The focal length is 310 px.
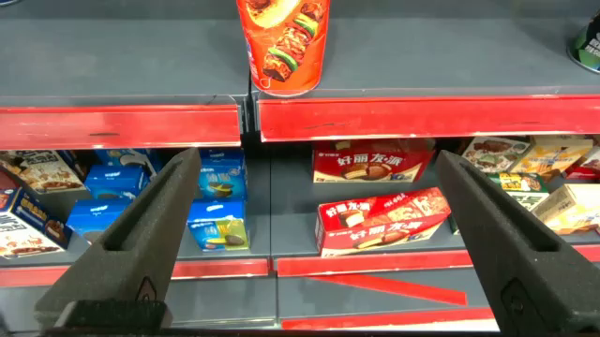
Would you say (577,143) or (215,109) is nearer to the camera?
(215,109)

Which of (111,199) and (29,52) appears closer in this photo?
(29,52)

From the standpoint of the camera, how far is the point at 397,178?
28.16 inches

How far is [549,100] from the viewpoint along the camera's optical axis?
0.308m

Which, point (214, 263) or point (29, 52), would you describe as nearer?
point (29, 52)

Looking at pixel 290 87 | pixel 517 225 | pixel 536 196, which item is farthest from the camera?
pixel 536 196

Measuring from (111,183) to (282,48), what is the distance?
1.546 ft

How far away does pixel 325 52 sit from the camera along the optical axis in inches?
13.05

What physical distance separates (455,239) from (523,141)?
23.6cm

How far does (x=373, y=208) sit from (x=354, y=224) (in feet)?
0.160

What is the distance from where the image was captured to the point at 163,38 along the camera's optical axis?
0.344 meters

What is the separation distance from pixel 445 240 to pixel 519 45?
412 mm

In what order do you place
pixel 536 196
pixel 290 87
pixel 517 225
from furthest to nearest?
pixel 536 196 → pixel 290 87 → pixel 517 225

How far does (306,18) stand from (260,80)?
7.1cm

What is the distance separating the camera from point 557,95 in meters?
0.308

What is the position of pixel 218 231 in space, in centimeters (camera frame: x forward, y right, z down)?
(55.3, -14.1, 11.4)

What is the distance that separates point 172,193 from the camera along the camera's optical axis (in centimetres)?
9.6

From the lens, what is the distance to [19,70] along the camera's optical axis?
301 mm

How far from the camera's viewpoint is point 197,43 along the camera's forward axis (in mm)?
343

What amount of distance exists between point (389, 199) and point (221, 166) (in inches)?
12.59

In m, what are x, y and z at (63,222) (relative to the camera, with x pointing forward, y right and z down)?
(0.634, -0.482, 0.112)

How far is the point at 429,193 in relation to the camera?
1.910 feet

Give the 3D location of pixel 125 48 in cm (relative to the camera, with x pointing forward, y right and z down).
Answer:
(33.1, -18.5, -12.8)
